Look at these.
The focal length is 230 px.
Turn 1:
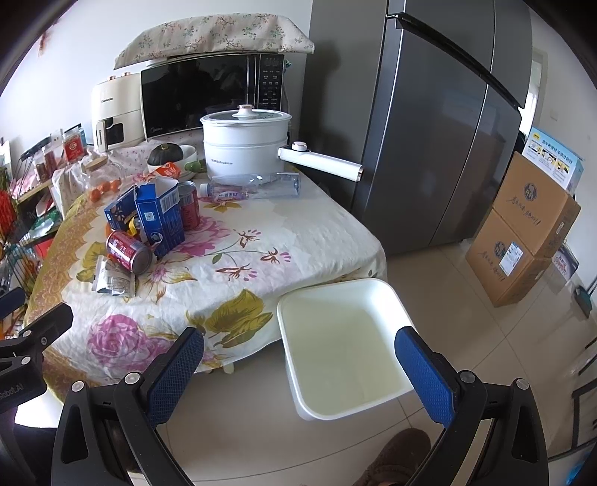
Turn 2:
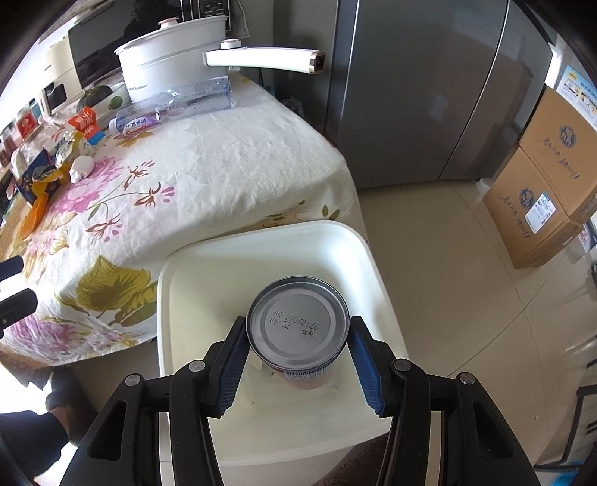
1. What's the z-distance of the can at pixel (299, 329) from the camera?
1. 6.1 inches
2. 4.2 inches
2
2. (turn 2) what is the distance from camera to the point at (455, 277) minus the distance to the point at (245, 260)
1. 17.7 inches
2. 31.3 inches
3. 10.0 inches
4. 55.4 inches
3
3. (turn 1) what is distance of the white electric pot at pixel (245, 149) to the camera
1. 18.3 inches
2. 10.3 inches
1
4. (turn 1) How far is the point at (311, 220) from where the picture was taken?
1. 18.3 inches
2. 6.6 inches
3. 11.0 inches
1
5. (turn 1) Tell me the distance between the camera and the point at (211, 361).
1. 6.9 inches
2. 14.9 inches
2
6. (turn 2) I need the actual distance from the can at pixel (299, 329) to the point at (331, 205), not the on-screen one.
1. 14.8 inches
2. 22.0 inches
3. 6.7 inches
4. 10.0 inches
3
